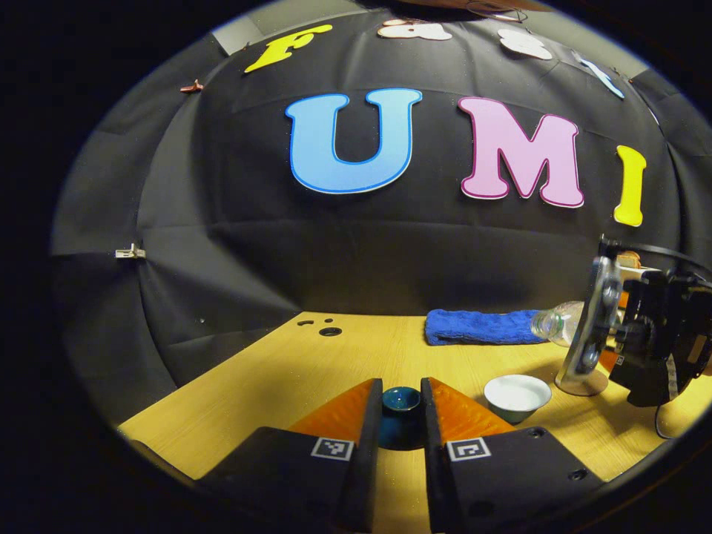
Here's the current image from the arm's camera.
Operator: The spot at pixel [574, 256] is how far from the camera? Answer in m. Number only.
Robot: 0.437
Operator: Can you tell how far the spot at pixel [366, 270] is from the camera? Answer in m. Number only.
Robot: 0.591
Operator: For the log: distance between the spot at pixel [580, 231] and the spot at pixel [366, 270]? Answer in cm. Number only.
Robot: 58.6
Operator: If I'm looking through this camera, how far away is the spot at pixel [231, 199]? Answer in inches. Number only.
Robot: 22.6
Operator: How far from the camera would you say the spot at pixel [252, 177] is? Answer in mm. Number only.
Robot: 541
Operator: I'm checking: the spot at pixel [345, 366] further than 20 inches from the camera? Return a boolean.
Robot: False
